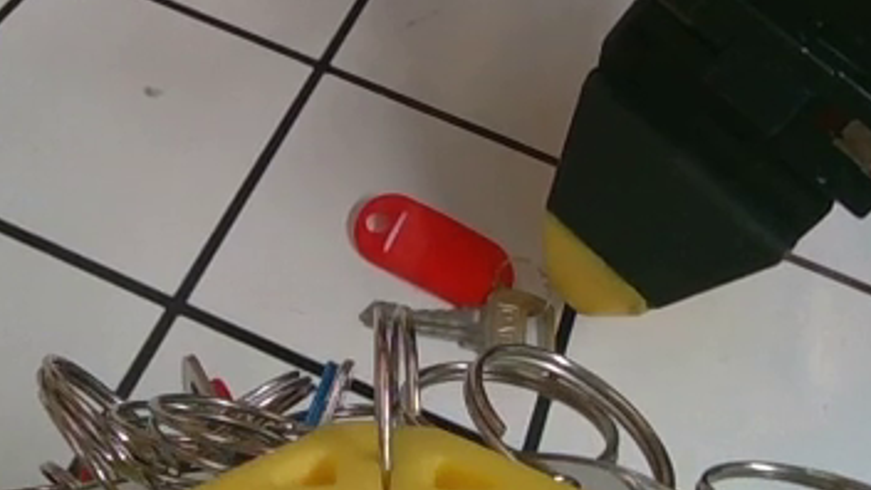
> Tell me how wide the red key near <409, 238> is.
Approximately 21 millimetres.
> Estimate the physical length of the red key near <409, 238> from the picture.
Approximately 45 millimetres.
